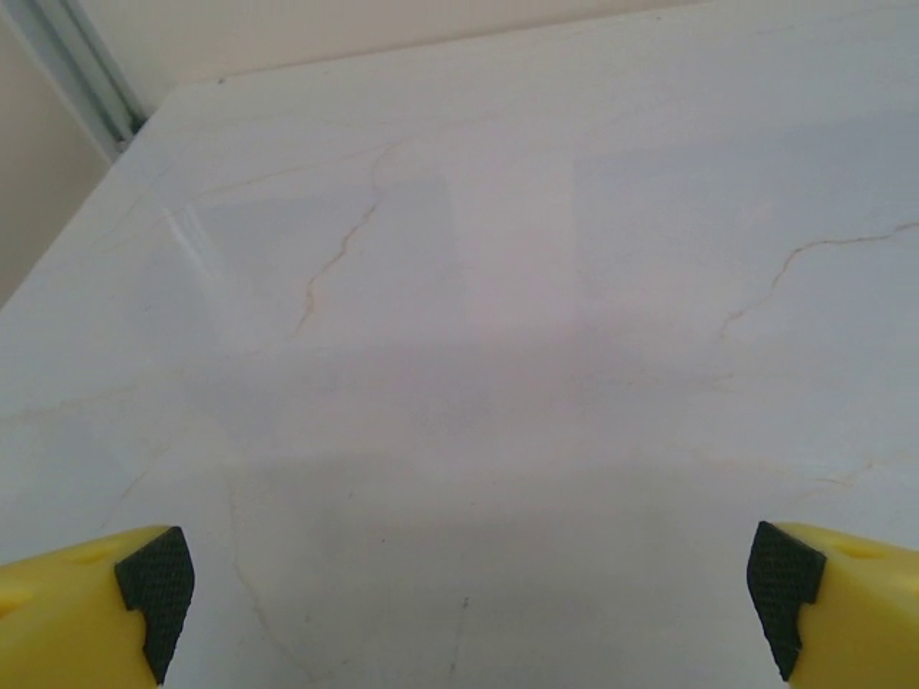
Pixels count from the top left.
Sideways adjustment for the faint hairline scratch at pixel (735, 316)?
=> Right by 4.2 in
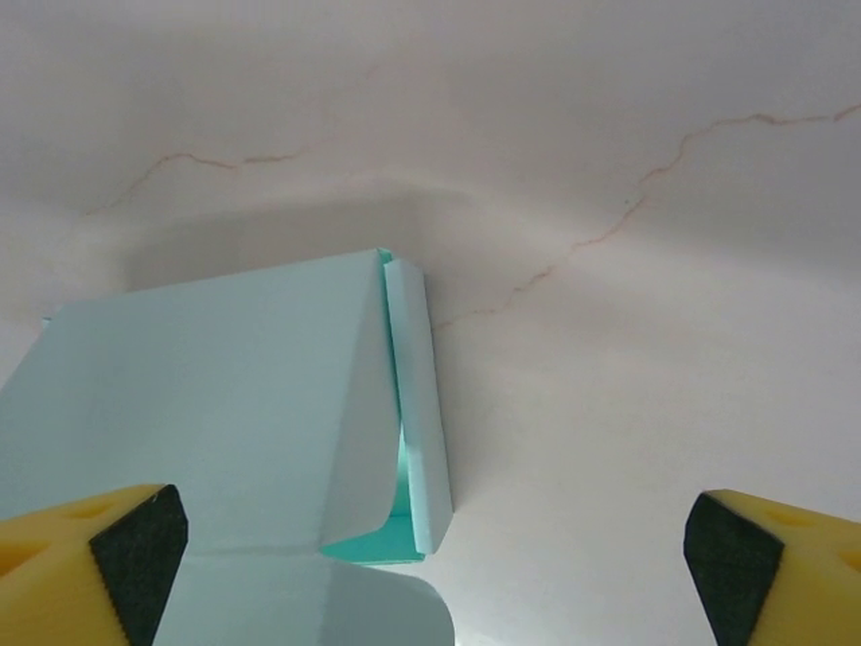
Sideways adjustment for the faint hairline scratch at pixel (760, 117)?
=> Right by 4.7 in
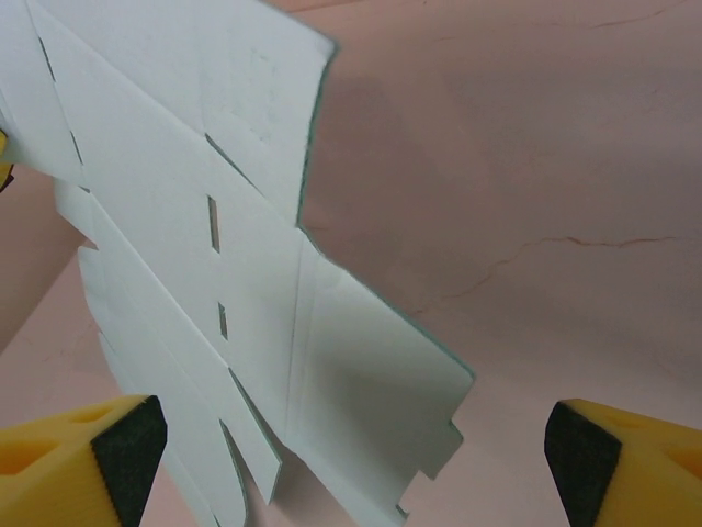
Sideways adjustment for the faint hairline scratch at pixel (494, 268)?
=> Right by 3.3 in
